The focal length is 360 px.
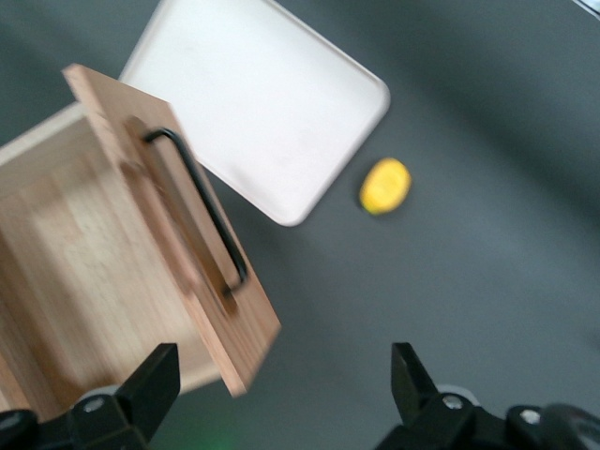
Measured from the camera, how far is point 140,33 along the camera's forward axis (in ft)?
1.921

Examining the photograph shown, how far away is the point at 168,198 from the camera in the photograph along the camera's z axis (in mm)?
273

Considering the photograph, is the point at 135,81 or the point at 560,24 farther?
the point at 135,81

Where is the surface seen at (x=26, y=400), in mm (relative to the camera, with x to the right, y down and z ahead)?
(-271, 172, 350)

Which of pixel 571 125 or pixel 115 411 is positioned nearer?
pixel 115 411

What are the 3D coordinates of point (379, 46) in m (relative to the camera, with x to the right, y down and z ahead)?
(0.110, -0.264, 0.529)

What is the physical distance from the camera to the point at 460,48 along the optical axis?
1.681 ft

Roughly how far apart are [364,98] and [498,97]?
0.625 ft

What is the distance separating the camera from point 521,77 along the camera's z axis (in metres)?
0.505

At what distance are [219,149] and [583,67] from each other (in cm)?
53.8

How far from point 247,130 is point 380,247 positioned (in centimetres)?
28.3

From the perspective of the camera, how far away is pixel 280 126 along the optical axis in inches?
22.40

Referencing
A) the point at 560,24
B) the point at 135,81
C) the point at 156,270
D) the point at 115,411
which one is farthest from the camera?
the point at 135,81

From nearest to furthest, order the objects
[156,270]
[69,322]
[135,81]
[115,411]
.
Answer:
1. [115,411]
2. [156,270]
3. [69,322]
4. [135,81]

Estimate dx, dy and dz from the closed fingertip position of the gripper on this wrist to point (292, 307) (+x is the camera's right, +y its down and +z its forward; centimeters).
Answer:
(-1.0, 8.7, 45.9)

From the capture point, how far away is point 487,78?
51.2 centimetres

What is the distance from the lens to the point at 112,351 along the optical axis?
0.380 m

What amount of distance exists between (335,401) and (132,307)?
412 millimetres

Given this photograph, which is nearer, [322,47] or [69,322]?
[69,322]

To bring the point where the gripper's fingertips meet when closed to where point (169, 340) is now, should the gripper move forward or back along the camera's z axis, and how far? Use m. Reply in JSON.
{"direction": "forward", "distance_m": 0.209}

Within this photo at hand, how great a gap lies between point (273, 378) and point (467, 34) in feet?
2.066

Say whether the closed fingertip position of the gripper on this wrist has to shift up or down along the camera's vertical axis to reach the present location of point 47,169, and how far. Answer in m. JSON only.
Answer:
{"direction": "up", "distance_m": 0.109}

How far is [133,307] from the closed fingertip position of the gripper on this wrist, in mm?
272

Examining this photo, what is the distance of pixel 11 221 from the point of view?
37.6 cm

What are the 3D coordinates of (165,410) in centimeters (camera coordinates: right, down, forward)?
(-4.9, 6.5, 12.6)

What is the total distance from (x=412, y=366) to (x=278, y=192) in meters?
0.485

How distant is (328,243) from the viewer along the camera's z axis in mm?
586
